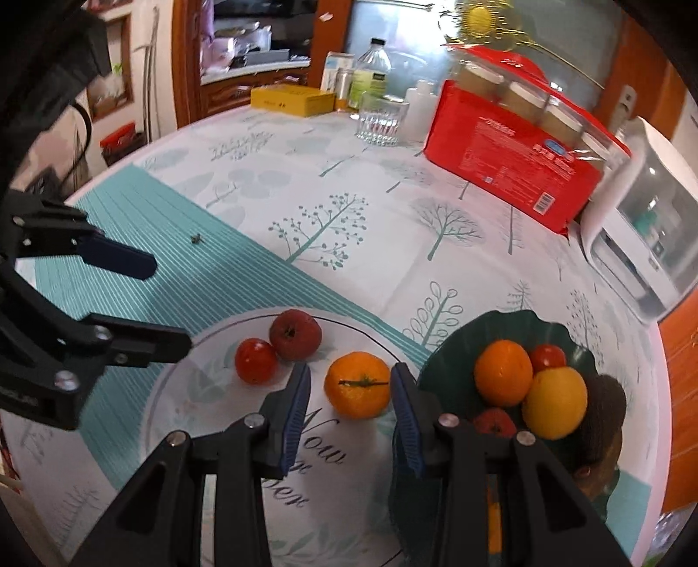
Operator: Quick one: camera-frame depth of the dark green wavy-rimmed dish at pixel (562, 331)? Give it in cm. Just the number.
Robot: 18.8
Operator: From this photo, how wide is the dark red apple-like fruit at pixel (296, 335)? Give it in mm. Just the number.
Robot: 31
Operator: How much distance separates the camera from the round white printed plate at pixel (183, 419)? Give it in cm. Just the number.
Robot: 13.4
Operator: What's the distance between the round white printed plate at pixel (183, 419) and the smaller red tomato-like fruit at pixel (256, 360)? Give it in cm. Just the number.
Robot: 6.7
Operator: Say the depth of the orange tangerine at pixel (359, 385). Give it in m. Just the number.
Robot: 0.135
